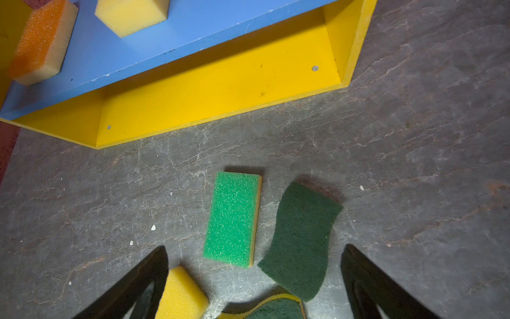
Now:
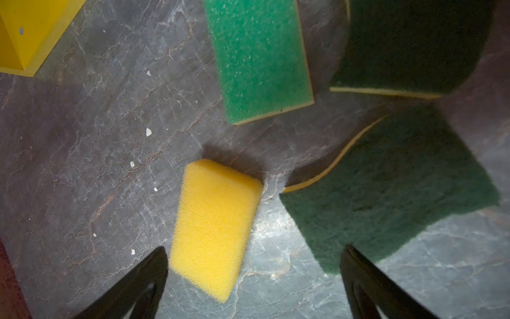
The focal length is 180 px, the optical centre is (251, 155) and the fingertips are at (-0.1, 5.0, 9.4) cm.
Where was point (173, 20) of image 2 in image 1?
[198, 175]
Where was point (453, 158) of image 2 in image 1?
out of view
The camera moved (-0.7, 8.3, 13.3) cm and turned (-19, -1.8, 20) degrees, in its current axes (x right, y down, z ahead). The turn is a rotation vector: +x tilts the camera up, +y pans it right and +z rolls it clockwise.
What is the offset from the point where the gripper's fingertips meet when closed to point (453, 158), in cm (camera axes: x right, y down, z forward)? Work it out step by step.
In image 1: out of view, so can't triangulate
Depth by eye ≈ 10.1 cm
Right of the camera = (x - centre x) × depth / focal length = (453 - 251) × 10.1 / 180 = 11.3 cm
Down from the camera = (y - centre y) × depth / focal length = (158 - 155) × 10.1 / 180 = 0.2 cm
From the fingertips = (right, down, depth) - fingertips = (11.3, 0.2, 10.1) - (-0.1, 5.0, 9.4) = (11.4, -4.8, 0.7) cm
Would the fingertips close on that exact spot? no
